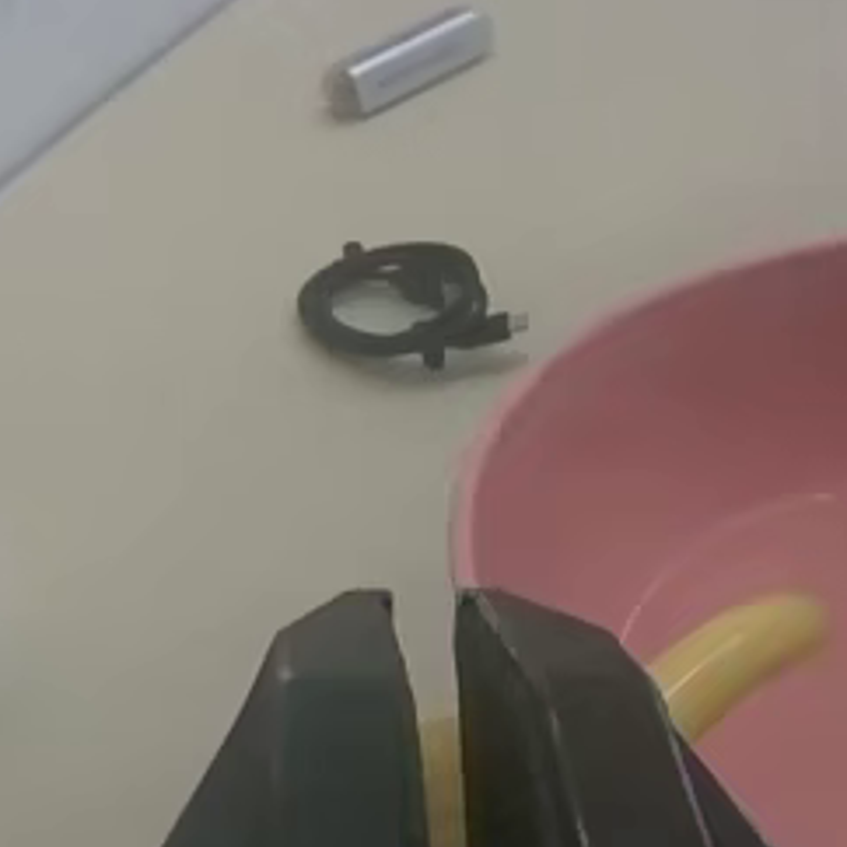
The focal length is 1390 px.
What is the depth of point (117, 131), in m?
0.723
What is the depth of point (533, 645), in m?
0.083
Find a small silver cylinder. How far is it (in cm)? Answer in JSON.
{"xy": [407, 54], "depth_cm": 65.1}
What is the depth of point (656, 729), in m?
0.074
